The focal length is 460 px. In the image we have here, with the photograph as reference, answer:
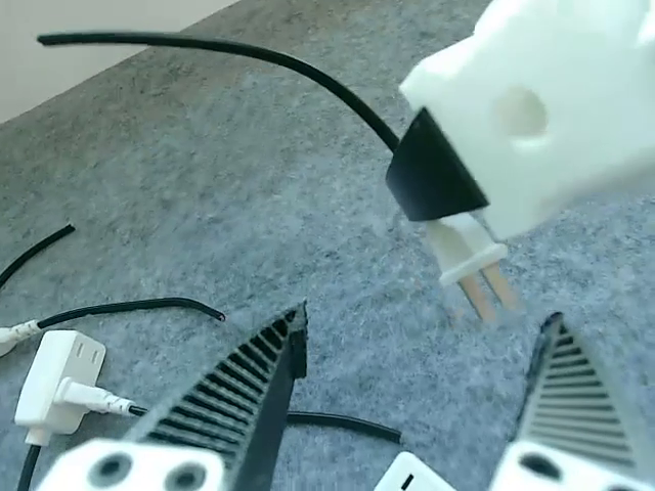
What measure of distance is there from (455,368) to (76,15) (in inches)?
16.02

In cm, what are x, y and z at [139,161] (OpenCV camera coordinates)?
(-13.5, -6.1, 33.2)

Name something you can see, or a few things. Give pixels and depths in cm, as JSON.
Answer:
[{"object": "white socket", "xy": [407, 477], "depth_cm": 17.8}]

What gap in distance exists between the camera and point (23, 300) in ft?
0.95

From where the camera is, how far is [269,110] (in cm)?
32.8

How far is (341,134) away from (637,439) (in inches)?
9.85

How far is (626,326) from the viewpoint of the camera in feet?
0.67

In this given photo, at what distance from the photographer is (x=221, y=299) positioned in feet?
0.84

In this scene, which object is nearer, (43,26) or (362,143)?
(362,143)

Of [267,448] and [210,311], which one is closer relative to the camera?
[267,448]

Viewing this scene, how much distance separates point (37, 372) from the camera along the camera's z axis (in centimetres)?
22.9

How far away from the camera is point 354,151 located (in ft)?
0.95

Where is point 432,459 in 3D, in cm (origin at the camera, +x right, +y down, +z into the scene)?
(4.4, 8.9, 19.5)

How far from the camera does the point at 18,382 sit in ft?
0.85

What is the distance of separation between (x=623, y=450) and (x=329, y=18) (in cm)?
36.5

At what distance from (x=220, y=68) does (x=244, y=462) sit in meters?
0.34

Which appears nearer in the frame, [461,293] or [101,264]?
[461,293]

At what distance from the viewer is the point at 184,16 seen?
421 millimetres
